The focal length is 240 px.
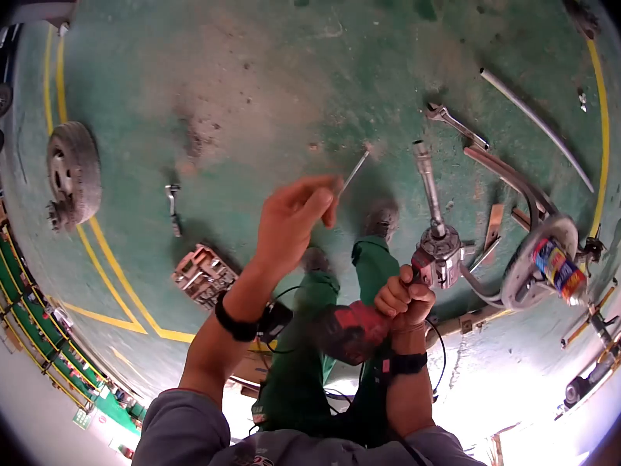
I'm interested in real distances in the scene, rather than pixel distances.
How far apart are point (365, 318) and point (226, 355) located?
215 mm

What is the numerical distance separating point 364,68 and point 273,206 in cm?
60.9

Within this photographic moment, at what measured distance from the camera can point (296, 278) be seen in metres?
1.011

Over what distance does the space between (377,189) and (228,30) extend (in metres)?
0.769

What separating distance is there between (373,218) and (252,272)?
1.934 ft

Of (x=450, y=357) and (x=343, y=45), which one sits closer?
(x=343, y=45)

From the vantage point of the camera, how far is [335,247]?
901 millimetres

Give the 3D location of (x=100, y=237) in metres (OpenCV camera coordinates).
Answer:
(-1.303, 0.046, 1.048)

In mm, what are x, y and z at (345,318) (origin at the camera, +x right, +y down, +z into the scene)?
(52, 127, 337)

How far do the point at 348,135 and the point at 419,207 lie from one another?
1.171 ft

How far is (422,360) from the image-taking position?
13.98 inches

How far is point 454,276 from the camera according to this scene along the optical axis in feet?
1.119

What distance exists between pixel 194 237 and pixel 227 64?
2.355ft

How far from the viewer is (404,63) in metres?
0.561

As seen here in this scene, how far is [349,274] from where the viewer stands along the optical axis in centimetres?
96.4

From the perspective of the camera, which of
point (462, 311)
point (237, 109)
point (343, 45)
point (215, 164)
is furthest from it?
point (462, 311)

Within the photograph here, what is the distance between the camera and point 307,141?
0.731 meters

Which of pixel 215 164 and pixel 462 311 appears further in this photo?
pixel 462 311

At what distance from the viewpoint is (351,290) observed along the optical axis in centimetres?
101.0

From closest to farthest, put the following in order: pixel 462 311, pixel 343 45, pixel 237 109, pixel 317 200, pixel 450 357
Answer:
pixel 317 200
pixel 343 45
pixel 237 109
pixel 462 311
pixel 450 357

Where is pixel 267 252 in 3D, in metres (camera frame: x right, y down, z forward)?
(-0.049, 0.023, 0.272)

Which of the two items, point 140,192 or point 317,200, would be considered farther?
point 140,192

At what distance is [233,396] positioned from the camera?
114.8 centimetres
